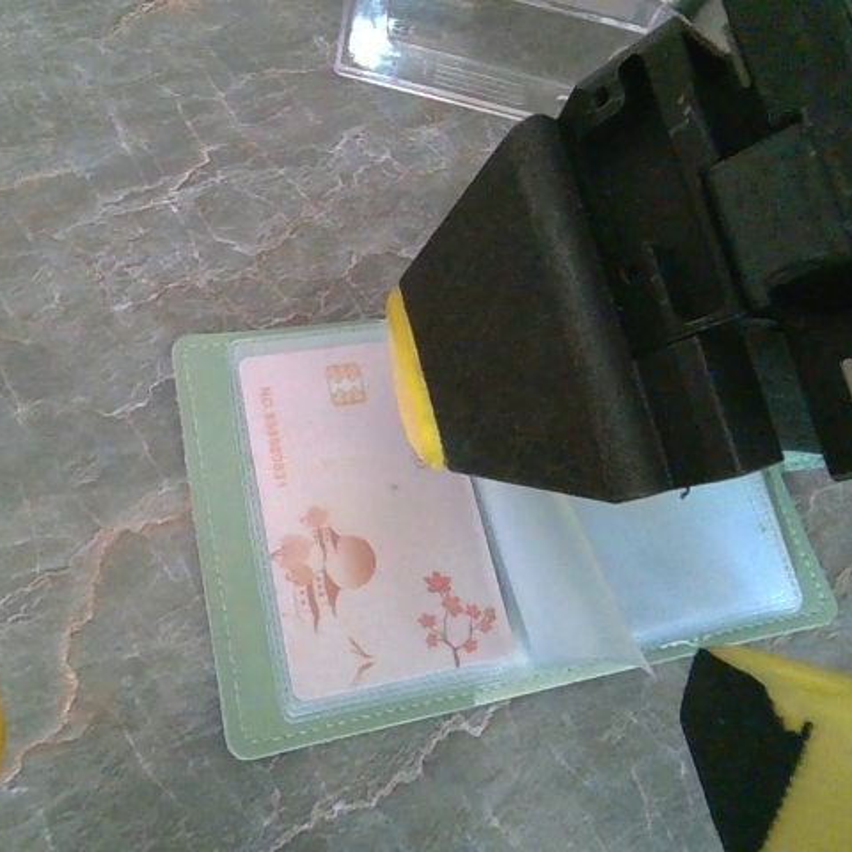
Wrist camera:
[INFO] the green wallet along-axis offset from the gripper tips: 77 mm.
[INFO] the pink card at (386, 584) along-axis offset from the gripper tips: 66 mm.
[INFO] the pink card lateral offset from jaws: 11 mm right.
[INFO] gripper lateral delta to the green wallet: 91 mm right.
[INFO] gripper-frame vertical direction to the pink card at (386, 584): Down.
